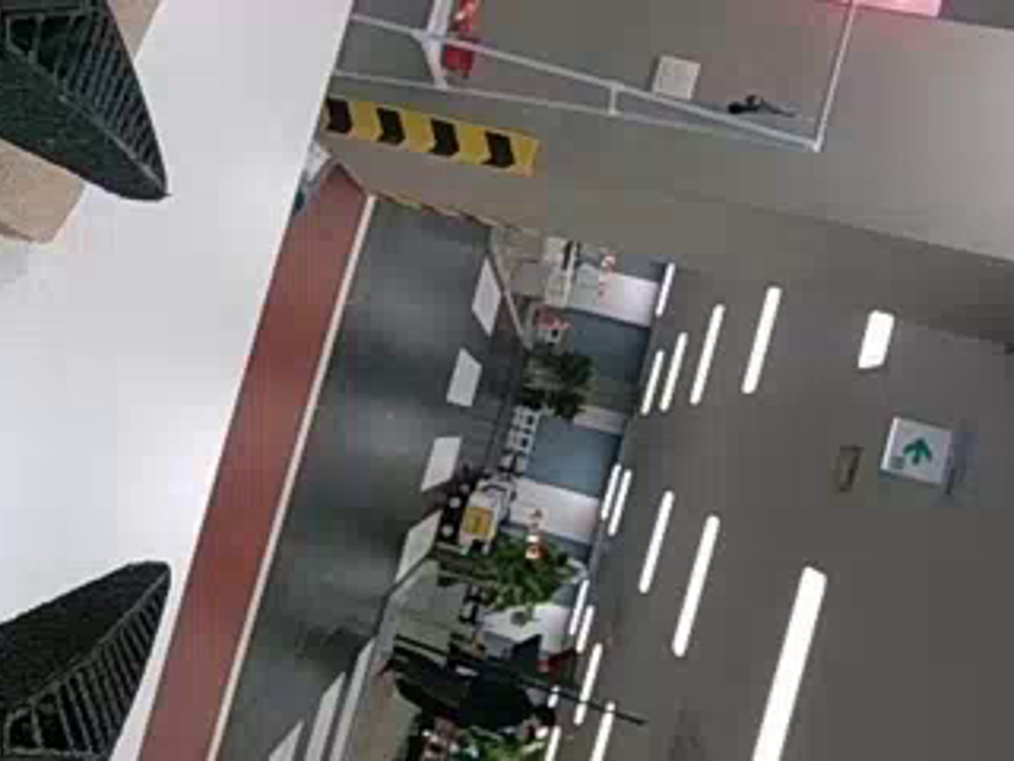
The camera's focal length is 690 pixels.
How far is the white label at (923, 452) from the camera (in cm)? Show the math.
Physical size ≈ 22.6 cm
Opposite edges: (890, 444), (948, 458)
Apparent size = √((948 − 890)² + (458 − 444)²) = 60 px
Distance from the camera = focal length × physical size ÷ apparent size = 690 × 22.6 ÷ 60 = 259.9 cm
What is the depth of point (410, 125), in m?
2.28
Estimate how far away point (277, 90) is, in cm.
56.2
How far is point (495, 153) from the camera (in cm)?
224.6
